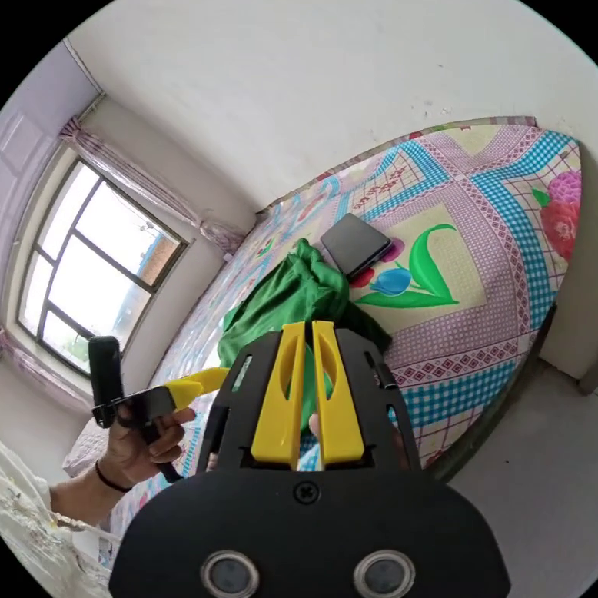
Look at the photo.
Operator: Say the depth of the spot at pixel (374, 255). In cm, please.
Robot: 31.5 cm
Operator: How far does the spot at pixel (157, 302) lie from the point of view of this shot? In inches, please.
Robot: 76.5 in
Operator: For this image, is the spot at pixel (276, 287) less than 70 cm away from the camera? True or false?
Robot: true
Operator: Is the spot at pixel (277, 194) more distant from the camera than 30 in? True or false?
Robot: true
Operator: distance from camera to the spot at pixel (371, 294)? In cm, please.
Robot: 28.3 cm
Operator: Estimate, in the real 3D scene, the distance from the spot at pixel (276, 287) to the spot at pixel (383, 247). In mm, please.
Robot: 250 mm
